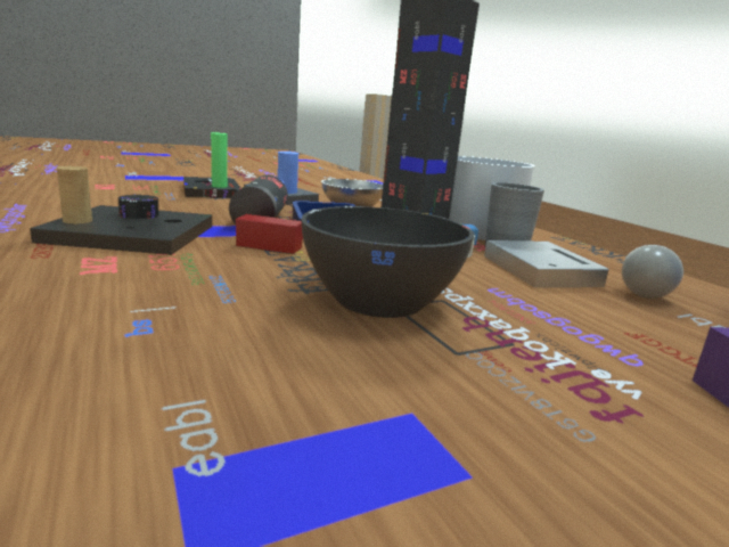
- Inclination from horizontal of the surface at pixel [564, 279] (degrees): 90
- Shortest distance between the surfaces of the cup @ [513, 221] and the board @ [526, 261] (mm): 7
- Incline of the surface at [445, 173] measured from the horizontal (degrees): 90
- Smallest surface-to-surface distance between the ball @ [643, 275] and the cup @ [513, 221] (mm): 102
